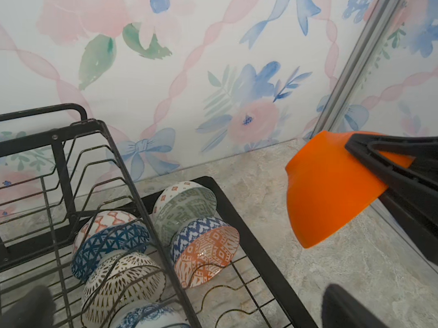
Q: How far must the fingertips go to be at the brown-and-white bowl at [124, 285]? Round it.
A: ~29 centimeters
Q: Hey, is the green-and-white bowl at [184, 207] within 80 centimeters of your fingertips right now?
A: yes
Q: distance from fingertips to the dark-blue bowl at [110, 243]? Round it.
A: ~31 centimeters
